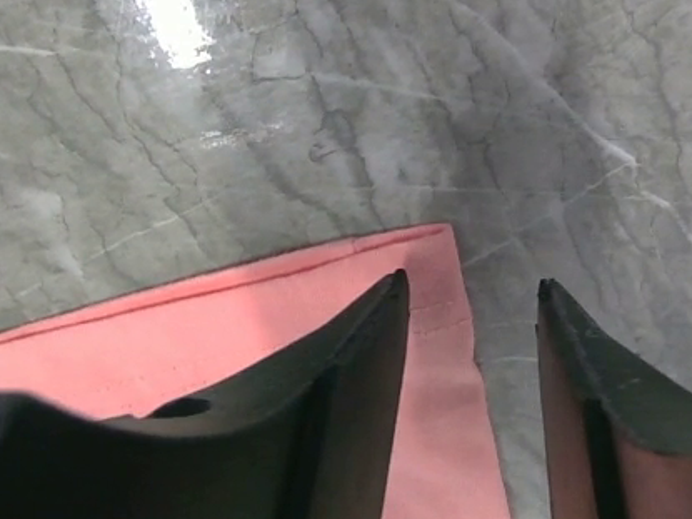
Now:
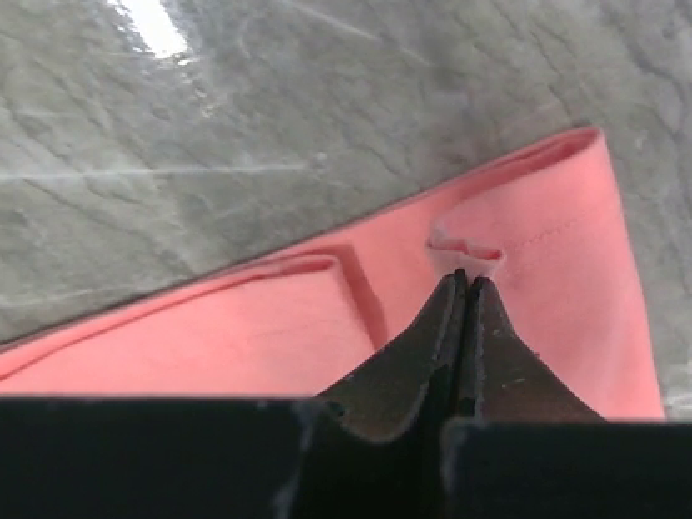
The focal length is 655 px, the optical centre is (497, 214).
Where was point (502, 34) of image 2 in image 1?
[96, 133]
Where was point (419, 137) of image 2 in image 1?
[3, 238]
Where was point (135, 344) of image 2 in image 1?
out of view
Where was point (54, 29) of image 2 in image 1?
out of view
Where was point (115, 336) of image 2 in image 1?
out of view
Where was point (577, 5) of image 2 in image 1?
[191, 111]
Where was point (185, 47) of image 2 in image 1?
out of view
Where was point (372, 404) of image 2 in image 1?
on the gripper
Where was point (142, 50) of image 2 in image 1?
out of view
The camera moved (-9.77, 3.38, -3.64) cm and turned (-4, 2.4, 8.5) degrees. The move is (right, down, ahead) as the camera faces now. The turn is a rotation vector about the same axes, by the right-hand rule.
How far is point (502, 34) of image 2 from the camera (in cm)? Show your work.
Match in image 1: (96, 133)
Lens distortion: small
Without the rotation = (96, 133) rotated by (4, -2.4, -8.5) degrees = (42, 148)
Disparity in x = 42 − 502 = -460 px
Pixels from centre = 42 − 497 = -455 px
Depth = (focal length × move right − pixels from centre × move ahead) / disparity = (655 × (-9.77) − (-455) × (-3.64)) / (-460) = (-6399.35 − 1656.2) / (-460) = -8055.55 / (-460) = 17.5 cm
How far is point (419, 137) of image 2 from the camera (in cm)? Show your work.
Match in image 1: (3, 238)
Lens distortion: too large to triangulate
Depth by eye ≈ 18.2 cm
